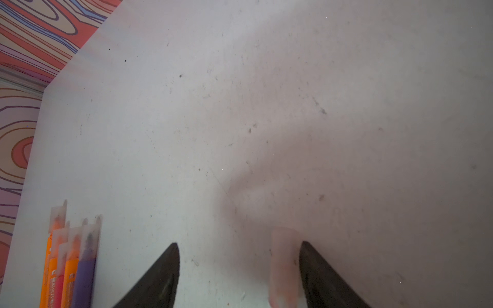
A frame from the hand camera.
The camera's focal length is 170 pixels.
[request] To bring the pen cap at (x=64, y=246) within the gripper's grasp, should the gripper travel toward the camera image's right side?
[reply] no
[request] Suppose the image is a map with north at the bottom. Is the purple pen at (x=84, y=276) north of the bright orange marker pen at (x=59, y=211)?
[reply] yes
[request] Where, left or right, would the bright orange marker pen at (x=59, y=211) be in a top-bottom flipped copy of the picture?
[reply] left
